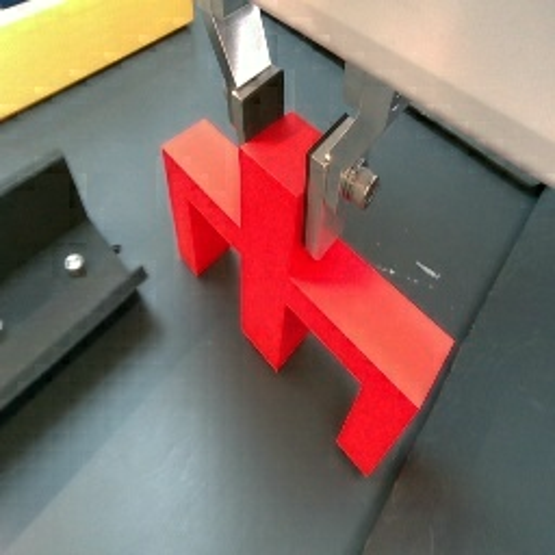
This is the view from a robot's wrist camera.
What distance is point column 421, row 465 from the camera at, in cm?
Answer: About 16.7 centimeters
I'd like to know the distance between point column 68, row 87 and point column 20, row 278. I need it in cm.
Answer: About 16.9 centimeters
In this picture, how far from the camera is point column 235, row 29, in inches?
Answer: About 4.8 inches
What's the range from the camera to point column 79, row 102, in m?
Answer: About 0.302 meters
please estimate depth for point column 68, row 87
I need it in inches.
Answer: About 12.2 inches
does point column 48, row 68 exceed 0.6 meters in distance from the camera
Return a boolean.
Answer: False
